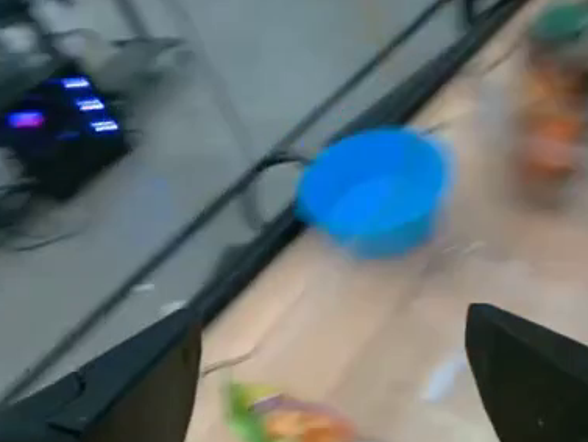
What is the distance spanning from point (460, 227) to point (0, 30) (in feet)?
8.27

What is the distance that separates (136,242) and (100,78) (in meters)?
1.03

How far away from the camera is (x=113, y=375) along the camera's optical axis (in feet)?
0.24

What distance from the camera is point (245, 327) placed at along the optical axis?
0.38m

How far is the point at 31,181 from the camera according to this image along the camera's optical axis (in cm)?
198.4

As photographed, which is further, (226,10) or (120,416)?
(226,10)

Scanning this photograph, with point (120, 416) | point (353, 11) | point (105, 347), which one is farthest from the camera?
point (353, 11)

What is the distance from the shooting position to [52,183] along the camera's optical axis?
2.02 m

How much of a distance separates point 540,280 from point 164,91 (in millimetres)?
2485

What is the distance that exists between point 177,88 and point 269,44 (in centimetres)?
51.8

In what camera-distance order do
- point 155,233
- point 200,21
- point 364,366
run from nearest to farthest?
point 364,366 → point 155,233 → point 200,21

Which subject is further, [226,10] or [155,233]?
[226,10]

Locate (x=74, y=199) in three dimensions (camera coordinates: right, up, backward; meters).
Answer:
(-0.934, 0.091, -2.119)

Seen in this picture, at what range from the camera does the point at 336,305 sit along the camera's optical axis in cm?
37.1

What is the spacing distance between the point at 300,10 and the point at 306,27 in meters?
0.25

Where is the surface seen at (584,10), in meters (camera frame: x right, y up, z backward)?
(0.199, 0.145, -0.352)

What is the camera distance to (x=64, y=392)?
6.6cm

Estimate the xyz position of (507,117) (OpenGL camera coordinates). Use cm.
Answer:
(15.2, 7.3, -36.3)

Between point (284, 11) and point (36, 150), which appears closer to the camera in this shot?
point (36, 150)

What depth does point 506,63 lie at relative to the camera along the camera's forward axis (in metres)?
0.53

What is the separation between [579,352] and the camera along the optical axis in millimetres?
79

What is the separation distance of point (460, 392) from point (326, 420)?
0.269ft

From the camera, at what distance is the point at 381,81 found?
6.598 feet
